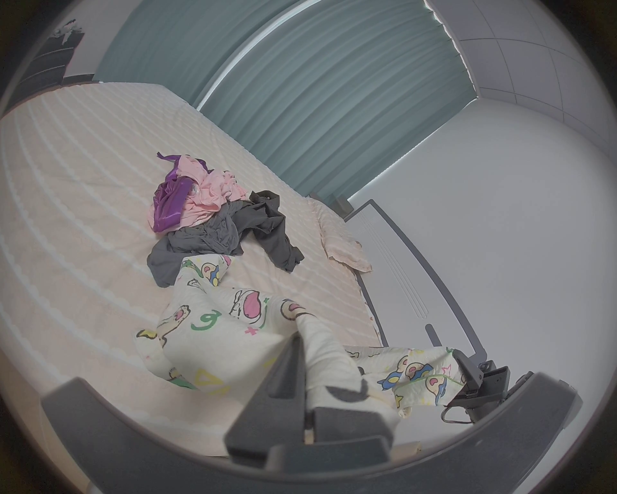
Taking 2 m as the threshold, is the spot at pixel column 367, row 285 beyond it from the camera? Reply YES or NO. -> NO
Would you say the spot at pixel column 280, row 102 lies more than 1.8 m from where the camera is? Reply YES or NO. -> NO
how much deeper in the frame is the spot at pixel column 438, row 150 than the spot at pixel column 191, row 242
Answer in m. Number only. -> 0.901
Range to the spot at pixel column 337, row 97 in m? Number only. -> 1.150
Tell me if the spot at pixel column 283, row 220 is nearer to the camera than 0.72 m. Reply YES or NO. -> YES
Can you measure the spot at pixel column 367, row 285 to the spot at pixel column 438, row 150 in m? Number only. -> 1.456
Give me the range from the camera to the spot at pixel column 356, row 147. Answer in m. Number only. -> 1.483
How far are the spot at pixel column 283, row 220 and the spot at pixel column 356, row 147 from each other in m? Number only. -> 1.442
